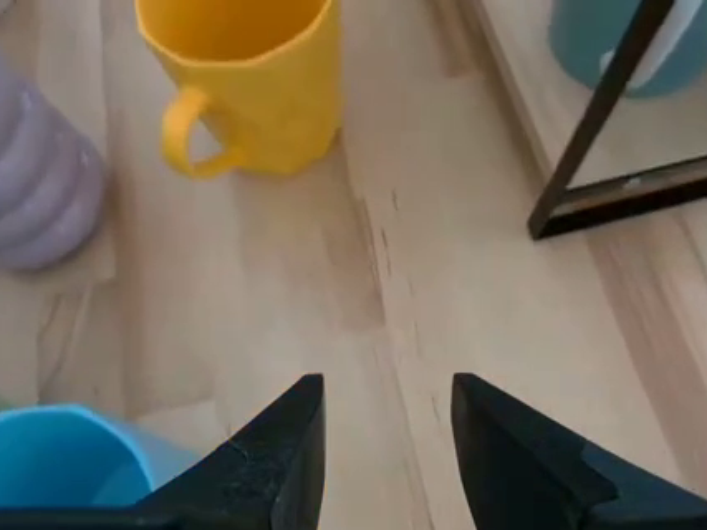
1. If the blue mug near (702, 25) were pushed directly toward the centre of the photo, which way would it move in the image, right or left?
Left.
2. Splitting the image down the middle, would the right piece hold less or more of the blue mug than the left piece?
More.
